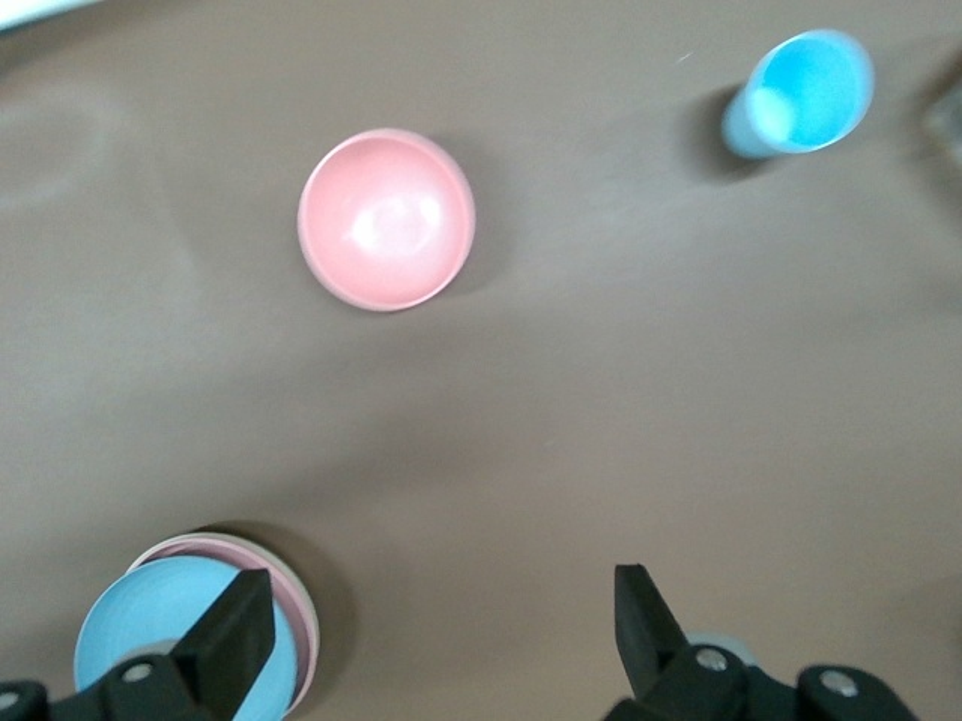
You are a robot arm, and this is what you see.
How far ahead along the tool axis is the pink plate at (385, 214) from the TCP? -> ~351 mm
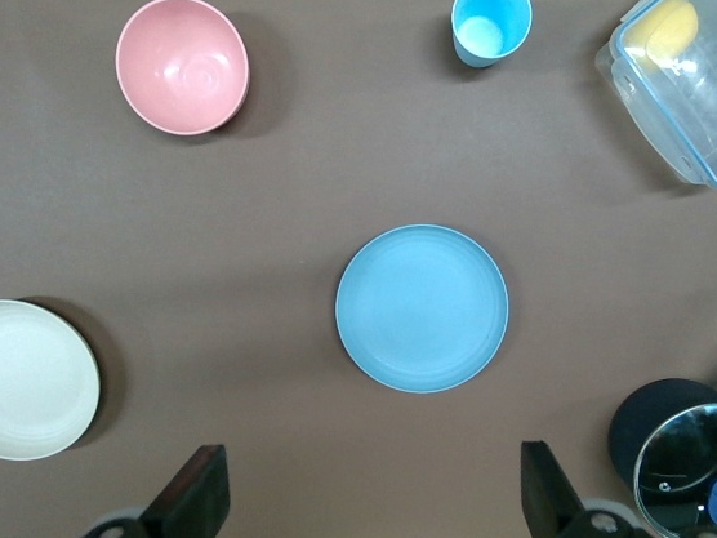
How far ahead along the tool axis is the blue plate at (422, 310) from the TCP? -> ~428 mm
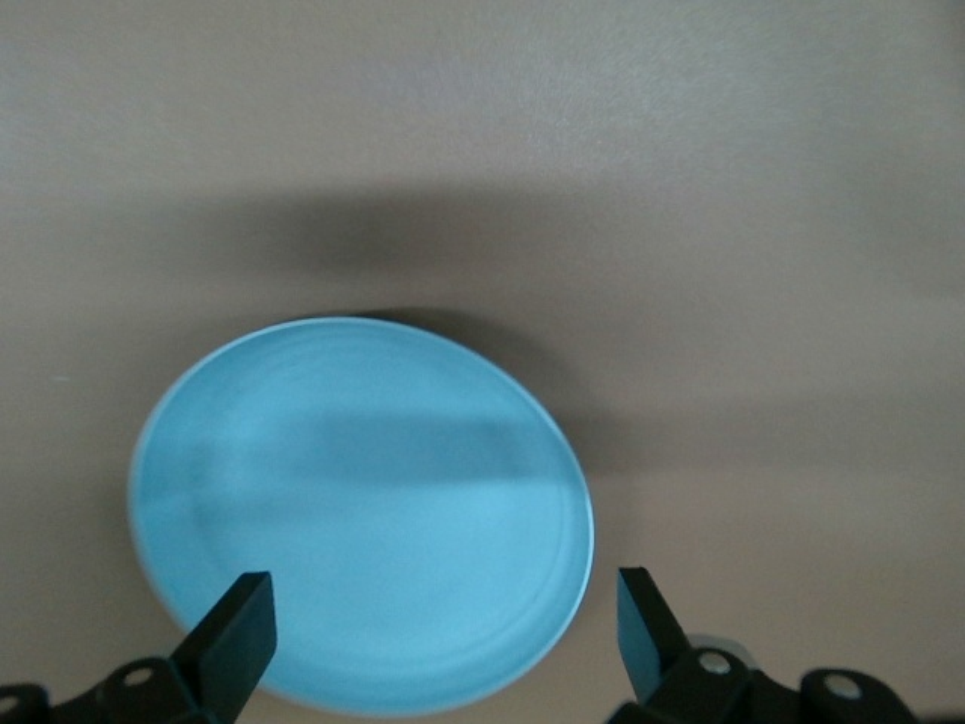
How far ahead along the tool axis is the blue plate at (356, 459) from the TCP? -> ~101 mm
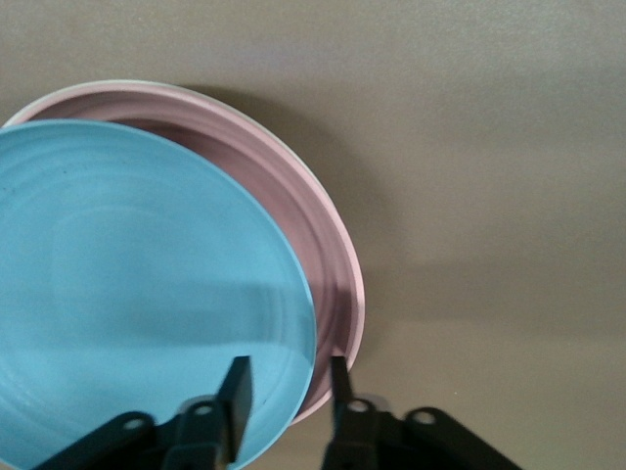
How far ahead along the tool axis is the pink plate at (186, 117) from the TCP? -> ~7 mm
